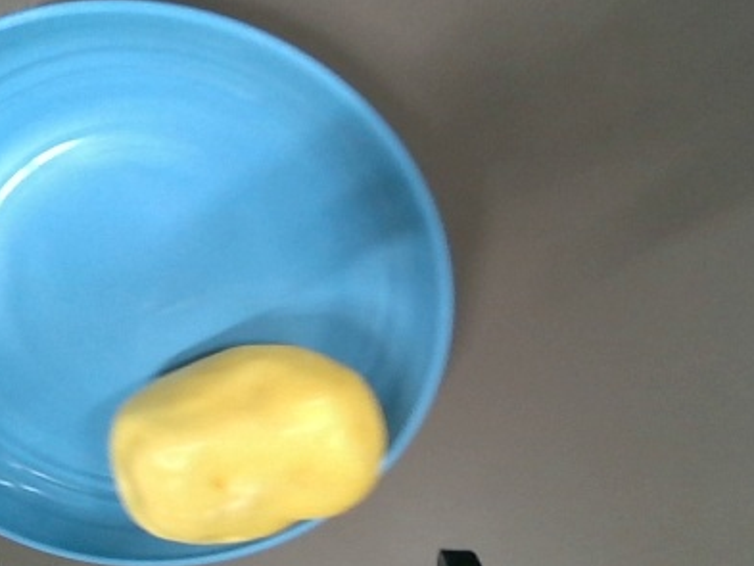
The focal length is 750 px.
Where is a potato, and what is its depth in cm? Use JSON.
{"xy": [250, 444], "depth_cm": 22.2}
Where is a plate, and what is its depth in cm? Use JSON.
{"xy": [39, 215], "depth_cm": 24.1}
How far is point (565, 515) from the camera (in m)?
0.303
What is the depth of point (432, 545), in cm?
30.9
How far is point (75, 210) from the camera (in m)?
0.241
